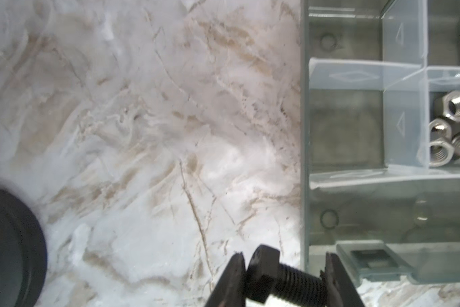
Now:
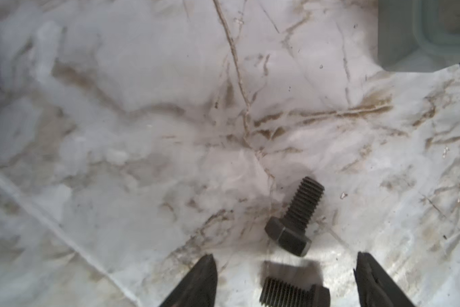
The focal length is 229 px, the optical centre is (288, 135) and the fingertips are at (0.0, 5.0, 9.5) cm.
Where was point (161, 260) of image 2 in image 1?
out of view
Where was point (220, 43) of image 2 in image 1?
[194, 234]
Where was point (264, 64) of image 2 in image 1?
[225, 247]
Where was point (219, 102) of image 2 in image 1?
[193, 274]
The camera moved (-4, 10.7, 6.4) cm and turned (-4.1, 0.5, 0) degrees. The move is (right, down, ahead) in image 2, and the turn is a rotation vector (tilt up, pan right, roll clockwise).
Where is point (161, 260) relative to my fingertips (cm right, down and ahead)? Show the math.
Same point in image 1: out of view, so can't triangulate
Estimated depth ≈ 12.2 cm
Right of the camera ≈ -6.7 cm
Down from the camera ≈ 6.2 cm
From the fingertips = (right, down, depth) - fingertips = (-6.7, 6.2, 12.2) - (0.0, 5.0, 9.5) = (-6.7, 1.2, 2.7) cm
Between the fingers? no
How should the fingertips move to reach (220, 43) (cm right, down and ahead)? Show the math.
Same point in image 1: (194, 234)
Lens distortion: small, but non-square pixels can throw off triangulation
Estimated depth ≈ 12.4 cm
Right of the camera ≈ -3.7 cm
Down from the camera ≈ -4.7 cm
From the fingertips = (right, down, depth) - fingertips = (-3.7, -4.7, 12.4) - (0.0, 5.0, 9.5) = (-3.7, -9.7, 2.9) cm
Between the fingers? no
